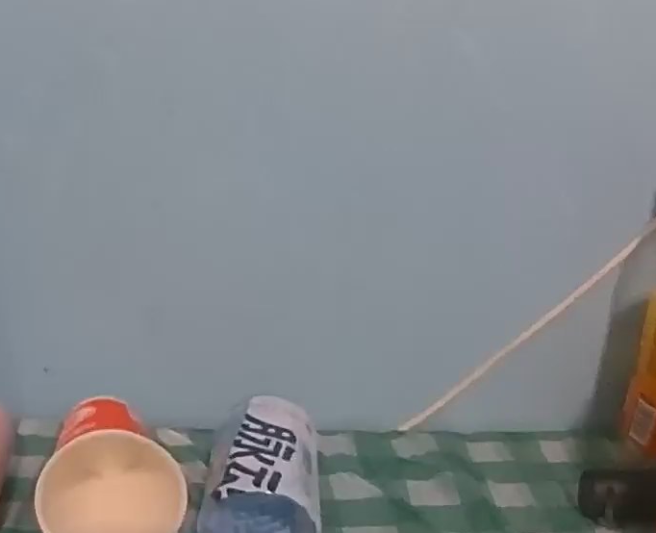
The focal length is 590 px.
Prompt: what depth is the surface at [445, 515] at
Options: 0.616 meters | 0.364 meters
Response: 0.364 meters

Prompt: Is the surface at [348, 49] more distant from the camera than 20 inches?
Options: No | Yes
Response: No

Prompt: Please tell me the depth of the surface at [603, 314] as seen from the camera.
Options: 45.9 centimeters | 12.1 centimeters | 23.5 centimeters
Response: 45.9 centimeters

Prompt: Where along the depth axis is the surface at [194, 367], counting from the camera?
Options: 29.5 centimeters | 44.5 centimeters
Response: 44.5 centimeters

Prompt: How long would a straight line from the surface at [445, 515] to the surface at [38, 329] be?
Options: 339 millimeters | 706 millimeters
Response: 339 millimeters

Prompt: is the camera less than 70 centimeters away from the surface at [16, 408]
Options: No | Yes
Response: Yes

